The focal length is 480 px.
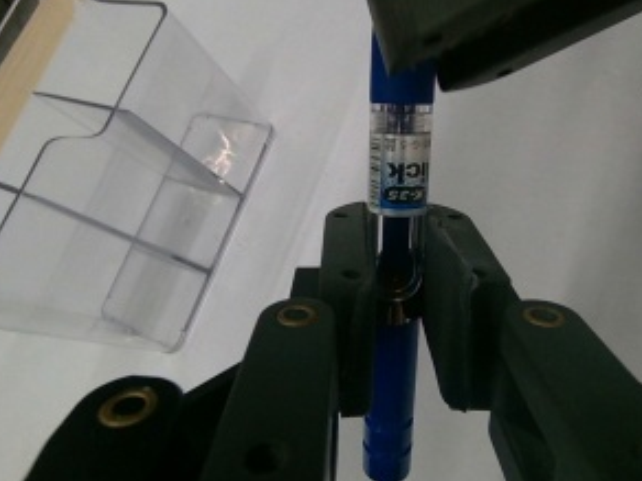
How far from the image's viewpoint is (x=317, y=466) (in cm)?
4.9

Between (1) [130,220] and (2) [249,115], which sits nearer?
(1) [130,220]

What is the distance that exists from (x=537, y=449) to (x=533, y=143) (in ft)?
0.524

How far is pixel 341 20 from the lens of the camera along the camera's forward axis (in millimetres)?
261

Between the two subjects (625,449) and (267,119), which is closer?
(625,449)

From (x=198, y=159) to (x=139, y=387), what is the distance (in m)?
0.161

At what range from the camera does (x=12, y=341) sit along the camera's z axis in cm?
28.5

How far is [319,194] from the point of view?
23.2 cm

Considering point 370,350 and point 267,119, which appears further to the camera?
point 267,119

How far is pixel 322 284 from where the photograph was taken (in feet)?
0.270

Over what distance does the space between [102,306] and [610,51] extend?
0.772 ft

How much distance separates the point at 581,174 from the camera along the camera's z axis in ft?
0.607

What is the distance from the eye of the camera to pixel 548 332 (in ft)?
0.223

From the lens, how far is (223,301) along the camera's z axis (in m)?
0.235

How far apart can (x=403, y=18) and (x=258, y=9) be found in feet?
0.830

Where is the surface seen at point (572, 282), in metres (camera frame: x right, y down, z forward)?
(0.096, 0.016, 0.174)

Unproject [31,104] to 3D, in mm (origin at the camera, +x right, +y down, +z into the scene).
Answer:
(-119, -57, 208)
